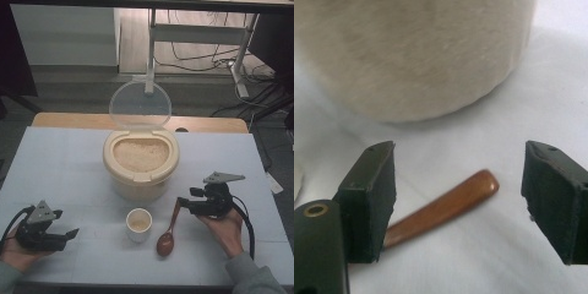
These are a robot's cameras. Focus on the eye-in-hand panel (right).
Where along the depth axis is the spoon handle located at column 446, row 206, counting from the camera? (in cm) About 14.7 centimeters from the camera.
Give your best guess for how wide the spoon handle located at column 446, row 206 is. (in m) About 0.013 meters across.
